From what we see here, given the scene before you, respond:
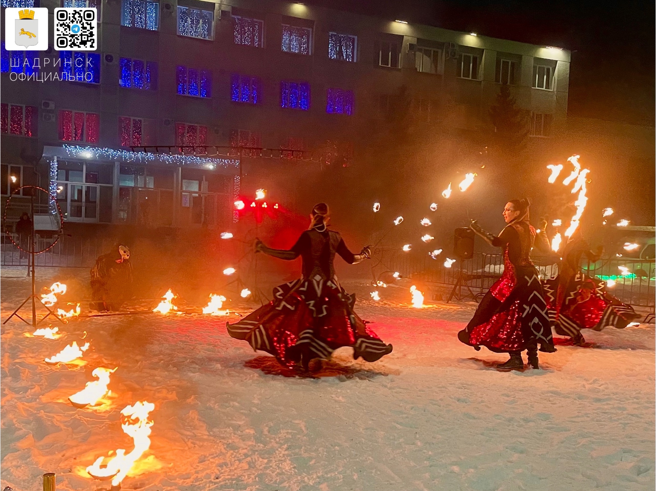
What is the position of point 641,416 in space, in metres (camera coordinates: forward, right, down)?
(5.20, 3.06, 1.67)

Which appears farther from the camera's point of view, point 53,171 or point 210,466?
point 53,171

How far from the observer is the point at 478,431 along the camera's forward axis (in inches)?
185

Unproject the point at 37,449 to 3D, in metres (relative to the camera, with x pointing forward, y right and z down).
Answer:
(4.03, -2.20, 1.54)

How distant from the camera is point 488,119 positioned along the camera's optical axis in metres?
31.8

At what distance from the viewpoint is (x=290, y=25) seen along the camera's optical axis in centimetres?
2766

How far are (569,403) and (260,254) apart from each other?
42.8 ft

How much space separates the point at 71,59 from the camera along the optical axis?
2520cm

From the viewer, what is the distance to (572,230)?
29.9 feet

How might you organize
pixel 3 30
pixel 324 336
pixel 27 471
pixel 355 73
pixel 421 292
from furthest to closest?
pixel 355 73
pixel 3 30
pixel 421 292
pixel 324 336
pixel 27 471

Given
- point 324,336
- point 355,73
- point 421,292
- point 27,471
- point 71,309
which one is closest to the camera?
point 27,471

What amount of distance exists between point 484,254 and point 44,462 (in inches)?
509

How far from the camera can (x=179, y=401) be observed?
5.27 m

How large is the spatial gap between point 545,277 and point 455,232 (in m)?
9.54

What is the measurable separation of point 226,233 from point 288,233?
35.5ft

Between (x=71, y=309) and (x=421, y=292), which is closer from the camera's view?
(x=71, y=309)

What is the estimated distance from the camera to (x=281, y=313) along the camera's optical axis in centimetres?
632

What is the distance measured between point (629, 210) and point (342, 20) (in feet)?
73.0

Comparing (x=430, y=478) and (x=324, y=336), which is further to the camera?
(x=324, y=336)

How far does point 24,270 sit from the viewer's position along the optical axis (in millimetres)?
16453

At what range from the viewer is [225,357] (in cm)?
720

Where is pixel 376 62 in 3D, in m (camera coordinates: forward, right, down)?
(29.34, 2.69, -10.10)

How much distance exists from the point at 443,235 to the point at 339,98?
931 centimetres
